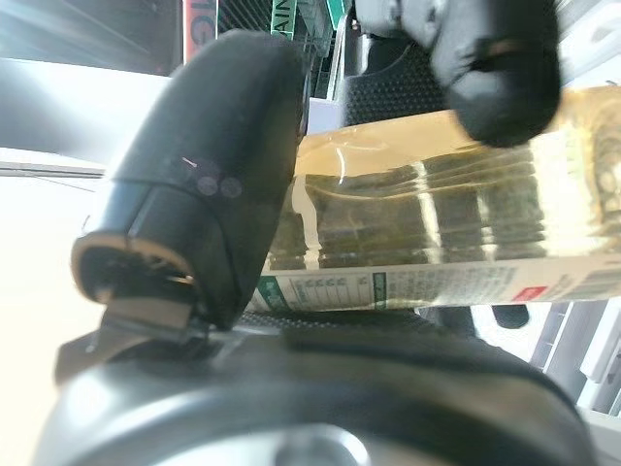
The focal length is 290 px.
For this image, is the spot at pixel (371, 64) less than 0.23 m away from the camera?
yes
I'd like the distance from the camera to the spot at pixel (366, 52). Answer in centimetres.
15 cm
